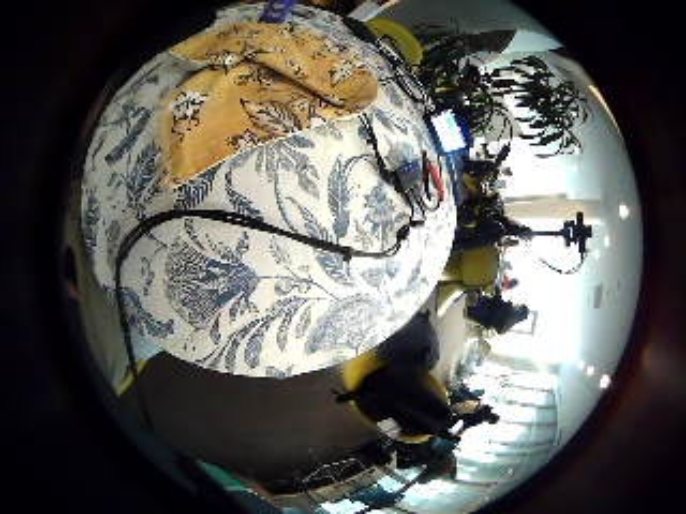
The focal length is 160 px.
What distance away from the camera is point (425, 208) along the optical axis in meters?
0.29

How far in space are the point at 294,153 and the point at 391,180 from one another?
150 millimetres

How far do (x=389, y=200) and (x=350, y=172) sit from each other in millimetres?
76

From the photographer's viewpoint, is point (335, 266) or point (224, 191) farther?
point (335, 266)

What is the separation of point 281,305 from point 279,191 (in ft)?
0.36

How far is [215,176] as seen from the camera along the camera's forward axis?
10.9cm

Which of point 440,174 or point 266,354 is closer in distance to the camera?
point 266,354

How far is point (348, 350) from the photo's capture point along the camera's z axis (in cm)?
19.7

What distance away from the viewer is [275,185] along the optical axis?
0.14m

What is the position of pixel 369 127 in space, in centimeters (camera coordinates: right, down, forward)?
(3.1, -17.2, 19.5)

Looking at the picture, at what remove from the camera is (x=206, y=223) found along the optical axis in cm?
10.7

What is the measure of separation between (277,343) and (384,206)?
0.725ft

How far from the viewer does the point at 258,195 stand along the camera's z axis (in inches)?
5.24

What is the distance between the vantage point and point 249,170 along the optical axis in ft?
0.41

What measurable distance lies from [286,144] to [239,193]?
0.236 feet

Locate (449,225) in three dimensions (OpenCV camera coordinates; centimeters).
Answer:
(26.0, -5.6, 37.3)

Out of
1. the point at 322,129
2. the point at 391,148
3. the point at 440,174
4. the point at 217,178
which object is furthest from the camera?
the point at 440,174

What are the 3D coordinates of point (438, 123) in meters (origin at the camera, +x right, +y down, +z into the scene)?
(0.222, -0.307, 0.298)

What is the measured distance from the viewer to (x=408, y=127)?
277 mm

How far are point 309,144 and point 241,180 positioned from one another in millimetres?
85

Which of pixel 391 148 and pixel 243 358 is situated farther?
pixel 391 148

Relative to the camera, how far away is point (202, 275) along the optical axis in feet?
0.35

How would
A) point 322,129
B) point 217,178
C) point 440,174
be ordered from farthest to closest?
point 440,174 > point 322,129 > point 217,178
